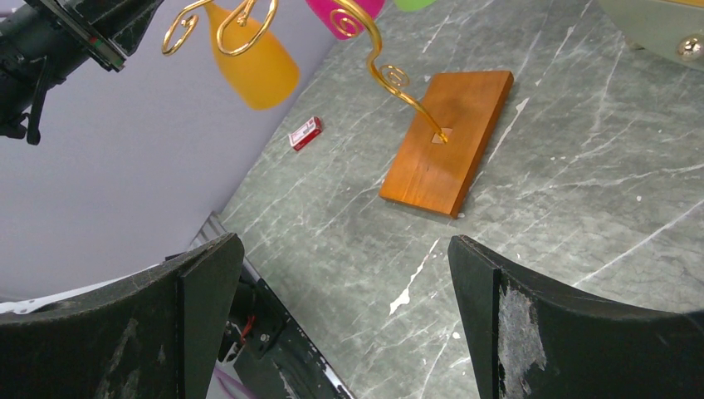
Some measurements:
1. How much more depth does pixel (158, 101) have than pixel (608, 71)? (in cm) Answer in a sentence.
Relative to pixel (608, 71), pixel (158, 101) is further back by 26.4 centimetres.
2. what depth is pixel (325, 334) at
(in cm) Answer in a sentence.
The distance between the lens and pixel (325, 334) is 49.4 centimetres.
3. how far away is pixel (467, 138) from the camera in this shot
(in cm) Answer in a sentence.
Seen from the camera, pixel (467, 138) lies at a depth of 46.6 centimetres.
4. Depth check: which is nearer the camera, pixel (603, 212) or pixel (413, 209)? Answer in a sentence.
Of pixel (603, 212) and pixel (413, 209), the one in front from the camera's view is pixel (603, 212).
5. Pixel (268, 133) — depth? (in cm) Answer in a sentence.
Pixel (268, 133) lies at roughly 82.7 centimetres from the camera.
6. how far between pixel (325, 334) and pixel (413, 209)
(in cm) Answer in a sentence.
In the real scene, pixel (325, 334) and pixel (413, 209) are separated by 20.9 centimetres, point to point.
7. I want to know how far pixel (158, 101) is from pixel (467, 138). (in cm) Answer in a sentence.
In the real scene, pixel (158, 101) and pixel (467, 138) are separated by 57.0 centimetres, point to point.
